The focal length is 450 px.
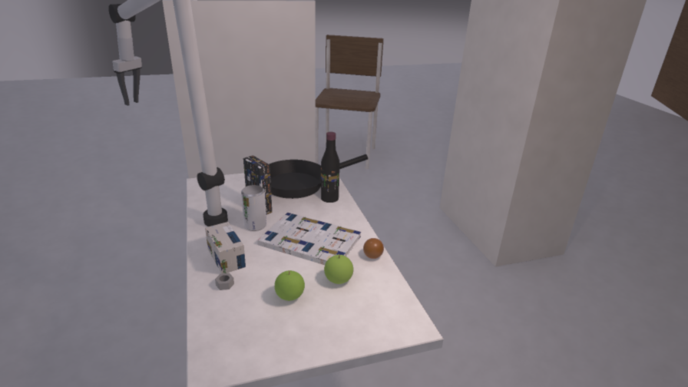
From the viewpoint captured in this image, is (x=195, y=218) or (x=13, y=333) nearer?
(x=195, y=218)

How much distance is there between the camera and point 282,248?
1236 mm

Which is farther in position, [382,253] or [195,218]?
[195,218]

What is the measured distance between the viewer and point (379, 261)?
1.221 meters

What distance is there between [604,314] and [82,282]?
2.410 metres

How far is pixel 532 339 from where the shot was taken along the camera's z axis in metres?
1.900

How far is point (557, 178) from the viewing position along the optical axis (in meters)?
2.158

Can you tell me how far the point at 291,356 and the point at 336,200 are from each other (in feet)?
2.142

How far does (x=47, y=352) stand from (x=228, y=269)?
1133 mm

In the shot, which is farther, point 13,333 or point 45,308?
point 45,308

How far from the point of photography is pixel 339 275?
3.596 ft

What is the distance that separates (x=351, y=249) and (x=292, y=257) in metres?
0.166

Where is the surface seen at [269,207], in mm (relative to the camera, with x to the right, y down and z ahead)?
(-232, 44, 1406)

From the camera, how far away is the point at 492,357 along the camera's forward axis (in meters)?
1.810

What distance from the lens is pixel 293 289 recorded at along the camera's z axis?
1040mm

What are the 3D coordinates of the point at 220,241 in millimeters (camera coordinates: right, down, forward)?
(-315, 122, 1157)

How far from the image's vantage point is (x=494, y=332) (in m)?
1.931
